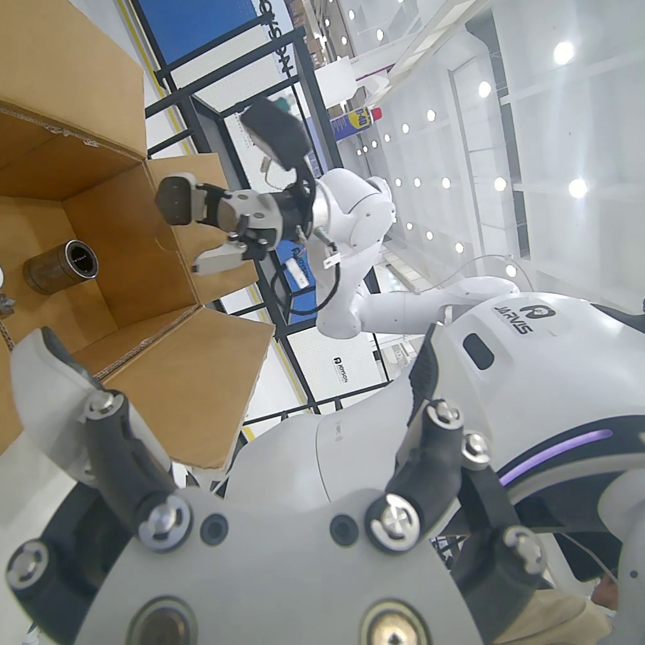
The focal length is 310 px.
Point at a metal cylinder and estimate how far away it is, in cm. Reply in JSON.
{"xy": [70, 263], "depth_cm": 35.6}
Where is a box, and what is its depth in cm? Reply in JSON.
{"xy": [23, 133], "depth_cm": 26.7}
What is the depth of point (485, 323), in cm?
37.8
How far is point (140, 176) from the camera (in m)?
0.439
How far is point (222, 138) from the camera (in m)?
1.136
